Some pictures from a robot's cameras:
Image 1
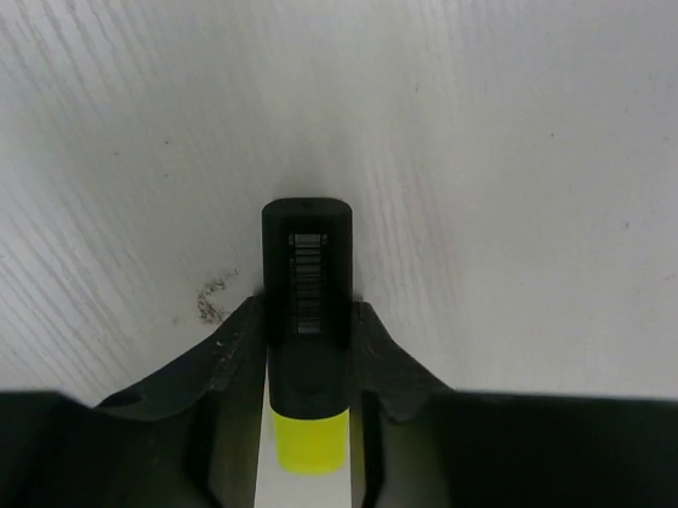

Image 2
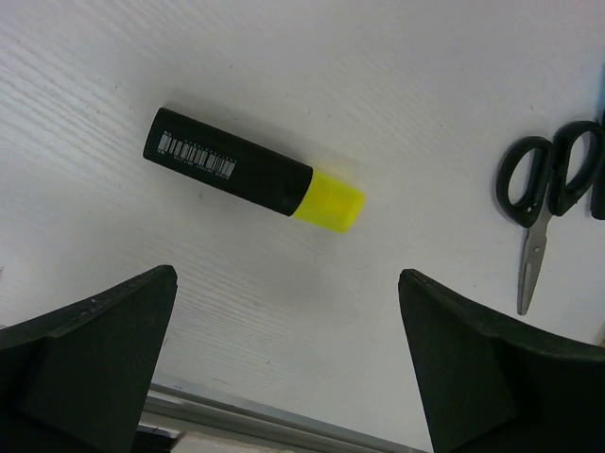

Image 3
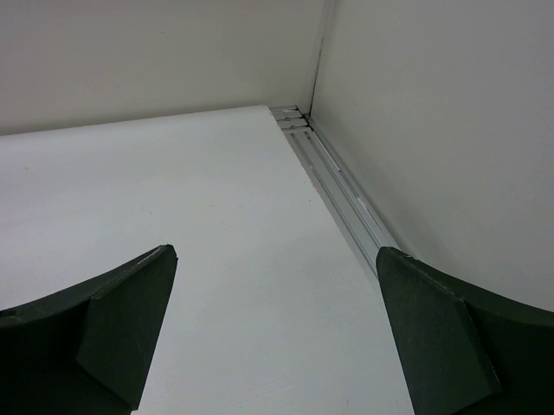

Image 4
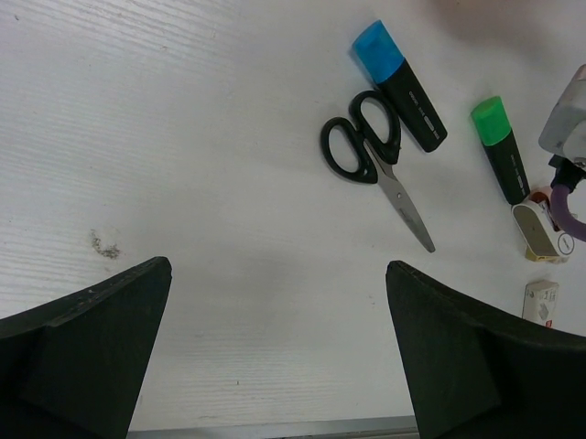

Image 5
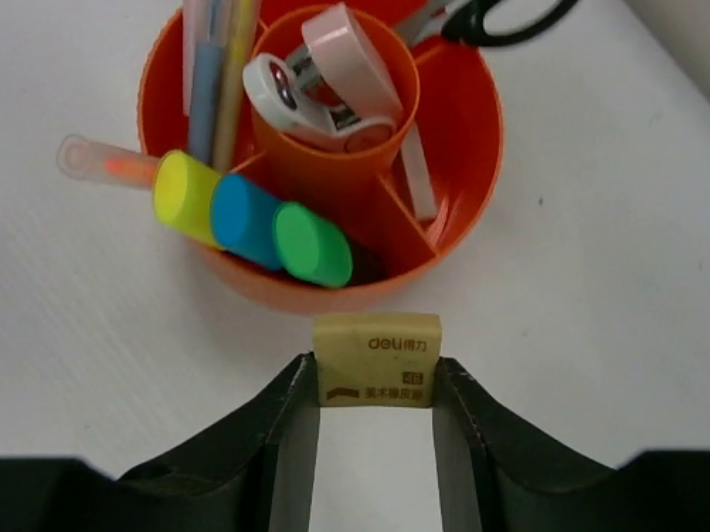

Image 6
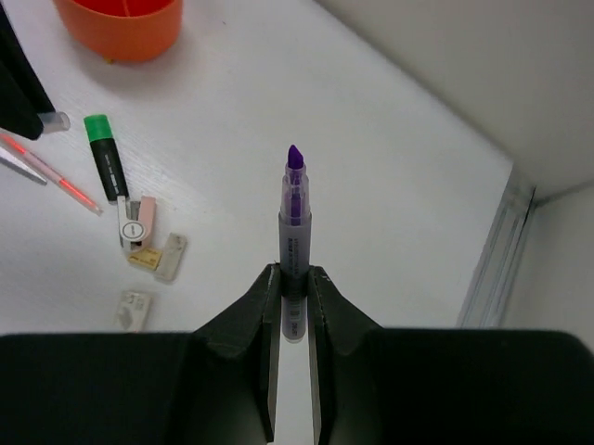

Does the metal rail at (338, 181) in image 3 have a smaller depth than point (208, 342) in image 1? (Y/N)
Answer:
N
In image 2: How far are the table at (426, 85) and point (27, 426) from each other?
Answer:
Roughly 0.189 metres
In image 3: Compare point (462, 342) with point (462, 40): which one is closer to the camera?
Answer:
Point (462, 342)
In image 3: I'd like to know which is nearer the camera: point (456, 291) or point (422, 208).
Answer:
Point (456, 291)
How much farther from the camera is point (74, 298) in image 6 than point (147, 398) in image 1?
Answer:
0.317 metres
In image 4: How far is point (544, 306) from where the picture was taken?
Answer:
Roughly 0.379 metres
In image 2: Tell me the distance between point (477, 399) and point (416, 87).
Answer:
Roughly 0.142 metres
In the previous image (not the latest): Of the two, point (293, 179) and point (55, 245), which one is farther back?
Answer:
Point (55, 245)
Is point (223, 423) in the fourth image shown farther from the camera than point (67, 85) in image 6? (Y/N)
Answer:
N
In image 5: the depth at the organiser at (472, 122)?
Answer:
Roughly 0.261 metres
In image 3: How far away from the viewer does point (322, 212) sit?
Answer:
Roughly 0.543 metres
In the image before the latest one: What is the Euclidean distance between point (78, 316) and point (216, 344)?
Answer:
Roughly 0.070 metres
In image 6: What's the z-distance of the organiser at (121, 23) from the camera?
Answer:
Roughly 0.392 metres
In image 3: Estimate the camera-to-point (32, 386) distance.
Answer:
Roughly 0.065 metres
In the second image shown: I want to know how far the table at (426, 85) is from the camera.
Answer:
Roughly 0.176 metres
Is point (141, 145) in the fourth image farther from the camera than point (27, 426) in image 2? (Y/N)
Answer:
Y
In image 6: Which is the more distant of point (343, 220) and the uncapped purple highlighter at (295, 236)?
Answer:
Point (343, 220)
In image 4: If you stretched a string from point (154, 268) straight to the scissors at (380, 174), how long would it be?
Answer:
Roughly 0.196 metres
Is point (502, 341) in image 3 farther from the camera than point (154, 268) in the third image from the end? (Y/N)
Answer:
N
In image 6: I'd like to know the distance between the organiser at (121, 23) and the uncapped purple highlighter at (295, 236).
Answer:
Roughly 0.398 metres
